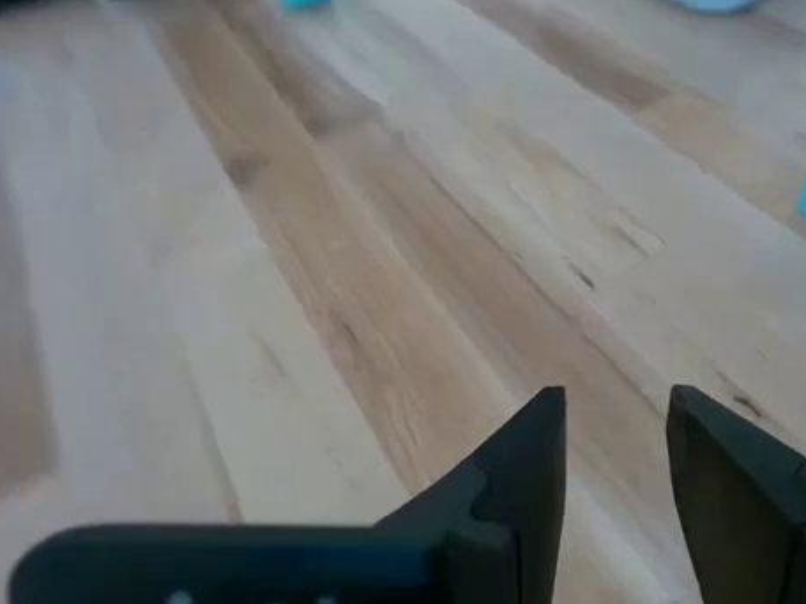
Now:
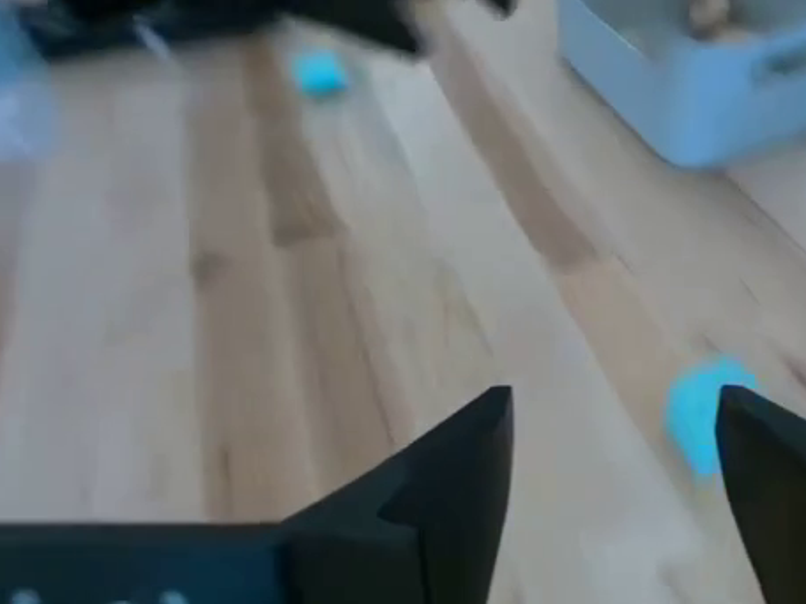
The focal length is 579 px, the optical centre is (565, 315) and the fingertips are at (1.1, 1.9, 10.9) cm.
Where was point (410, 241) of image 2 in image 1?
[461, 108]
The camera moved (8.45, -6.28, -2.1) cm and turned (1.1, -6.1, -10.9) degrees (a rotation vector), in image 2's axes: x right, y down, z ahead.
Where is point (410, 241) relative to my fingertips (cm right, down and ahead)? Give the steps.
Match in image 1: (461, 108)
Lens distortion: small
Corrected for the turn = (461, 108) rotated by (-1.1, 6.1, 10.9) degrees = (563, 112)
Parallax in x = 563 − 410 = 153 px
Pixels from centre = 563 − 565 = -2 px
Depth = (focal length × move right − pixels from centre × move ahead) / parallax = (579 × 8.45 − (-2) × (-2.1)) / 153 = (4892.55 − 4.2) / 153 = 4888.35 / 153 = 32.0 cm
Right of the camera = (x − centre x) × depth / focal length = (410 − 565) × 32.0 / 579 = -8.6 cm
Down from the camera = (y − centre y) × depth / focal length = (241 − 315) × 32.0 / 579 = -4.1 cm
Offset = (right, down, depth) − fingertips = (-8.6, -4.1, 32.0) − (1.1, 1.9, 10.9) = (-9.7, -6.0, 21.1) cm
Would closing now pinch that exact spot? no
